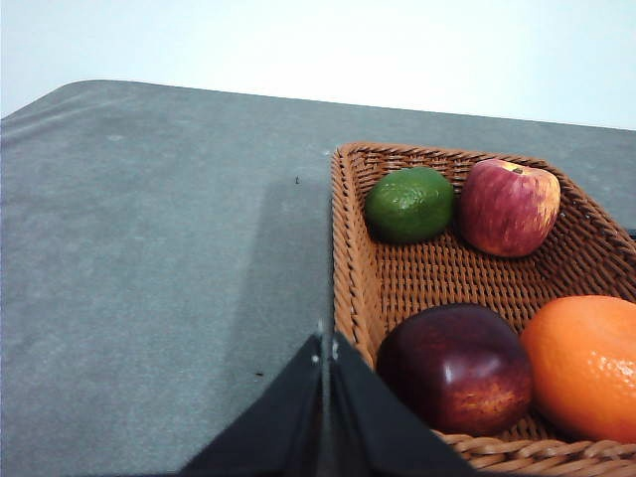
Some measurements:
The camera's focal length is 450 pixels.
spatial distance the spot at [542, 172] to the spot at [337, 245] (mm) = 183
estimated depth of the spot at [542, 172] (mm) = 342
the spot at [455, 297] depth (mm) = 315
sensor-to-spot at [69, 234] distance (mm) = 354
